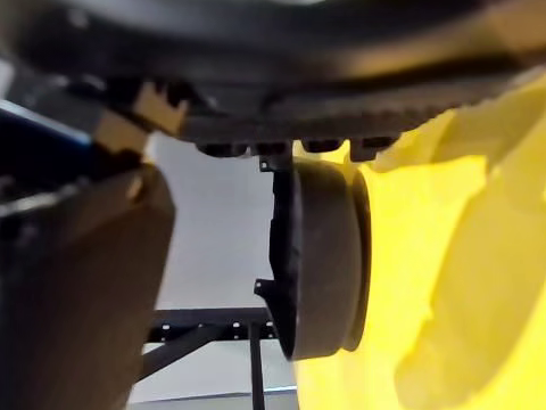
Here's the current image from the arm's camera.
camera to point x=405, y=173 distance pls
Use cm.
Its depth is about 17.8 centimeters.

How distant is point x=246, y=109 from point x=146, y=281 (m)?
Estimated: 0.041 meters.

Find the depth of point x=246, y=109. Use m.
Somewhere near 0.061 meters.

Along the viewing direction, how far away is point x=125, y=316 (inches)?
Approximately 2.6 inches.

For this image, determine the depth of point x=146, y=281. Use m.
Estimated at 0.071 meters.

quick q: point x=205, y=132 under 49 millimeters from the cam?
no

